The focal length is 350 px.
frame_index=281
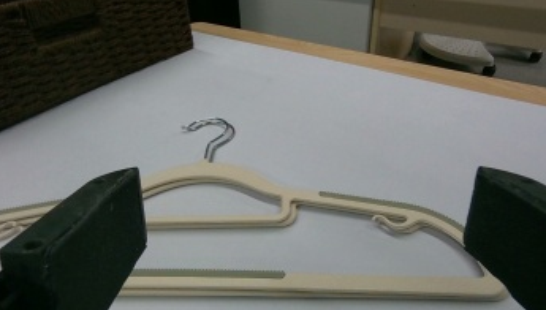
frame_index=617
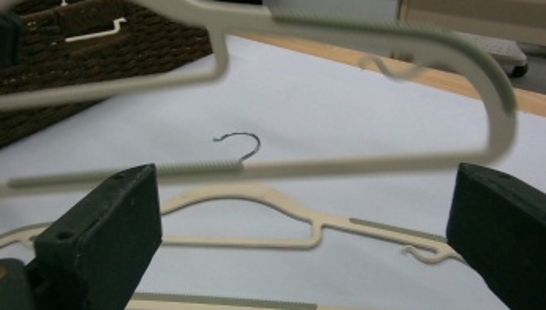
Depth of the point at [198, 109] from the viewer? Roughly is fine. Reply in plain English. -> The point at [198, 109] is at a depth of 42 cm.
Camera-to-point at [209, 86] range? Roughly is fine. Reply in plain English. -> The z-distance from the camera to the point at [209, 86] is 47 cm.
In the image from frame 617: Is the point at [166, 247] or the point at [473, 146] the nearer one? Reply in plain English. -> From the camera's viewpoint, the closer of the point at [166, 247] and the point at [473, 146] is the point at [166, 247].
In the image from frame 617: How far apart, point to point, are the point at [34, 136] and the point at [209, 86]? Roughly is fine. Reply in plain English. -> Measured in 3D, the distance from the point at [34, 136] to the point at [209, 86] is 22 cm.
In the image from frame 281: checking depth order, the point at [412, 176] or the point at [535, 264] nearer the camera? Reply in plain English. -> The nearer to the camera, of the point at [412, 176] and the point at [535, 264], is the point at [535, 264].
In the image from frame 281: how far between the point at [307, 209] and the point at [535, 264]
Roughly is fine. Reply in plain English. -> The point at [307, 209] and the point at [535, 264] sit about 20 cm from each other.
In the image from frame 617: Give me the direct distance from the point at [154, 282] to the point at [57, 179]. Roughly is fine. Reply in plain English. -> The point at [154, 282] and the point at [57, 179] are 17 cm apart.
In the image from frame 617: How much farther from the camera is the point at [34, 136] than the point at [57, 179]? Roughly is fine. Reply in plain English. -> Depth-wise, the point at [34, 136] exceeds the point at [57, 179] by 6 cm.
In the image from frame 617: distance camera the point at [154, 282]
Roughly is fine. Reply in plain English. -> The estimated depth of the point at [154, 282] from the camera is 24 cm.
